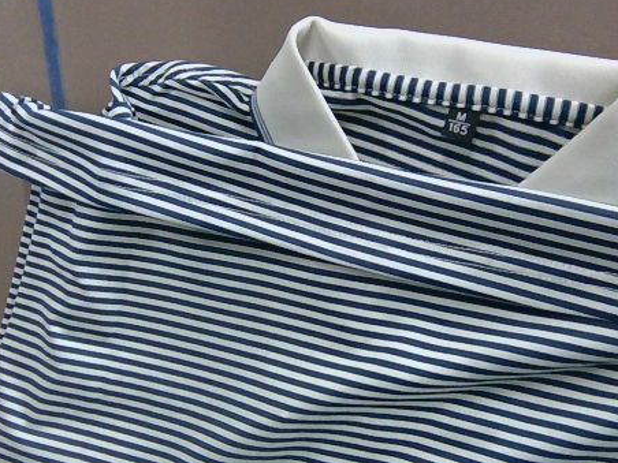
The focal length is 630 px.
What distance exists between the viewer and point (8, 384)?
347mm

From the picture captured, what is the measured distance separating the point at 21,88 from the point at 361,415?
266mm

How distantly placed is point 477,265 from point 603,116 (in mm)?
81

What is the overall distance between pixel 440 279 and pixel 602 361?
0.246ft

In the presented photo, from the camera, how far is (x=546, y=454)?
0.264 metres

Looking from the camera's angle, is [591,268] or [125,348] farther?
[125,348]

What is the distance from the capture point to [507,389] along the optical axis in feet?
0.892

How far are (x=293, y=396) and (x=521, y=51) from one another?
186mm

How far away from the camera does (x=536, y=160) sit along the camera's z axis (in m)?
0.275

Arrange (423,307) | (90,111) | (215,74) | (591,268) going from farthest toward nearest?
1. (90,111)
2. (215,74)
3. (423,307)
4. (591,268)

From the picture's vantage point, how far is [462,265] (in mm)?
268

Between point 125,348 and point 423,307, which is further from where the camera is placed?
point 125,348

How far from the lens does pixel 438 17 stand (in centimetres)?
29.3

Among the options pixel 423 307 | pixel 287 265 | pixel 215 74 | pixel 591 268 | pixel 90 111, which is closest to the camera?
pixel 591 268

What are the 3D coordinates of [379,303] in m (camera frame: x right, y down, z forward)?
(0.032, 0.033, 0.285)

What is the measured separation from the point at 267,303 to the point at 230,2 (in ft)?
0.507

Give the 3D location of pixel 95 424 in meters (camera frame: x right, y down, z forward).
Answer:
(-0.110, 0.099, 0.330)

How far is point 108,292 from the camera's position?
33.2 centimetres

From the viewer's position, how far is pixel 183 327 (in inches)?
12.73

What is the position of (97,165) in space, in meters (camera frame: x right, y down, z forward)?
(-0.103, -0.032, 0.320)

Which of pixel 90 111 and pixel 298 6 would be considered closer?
pixel 298 6

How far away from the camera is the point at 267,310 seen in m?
0.307

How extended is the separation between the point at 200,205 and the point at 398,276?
10.0 cm
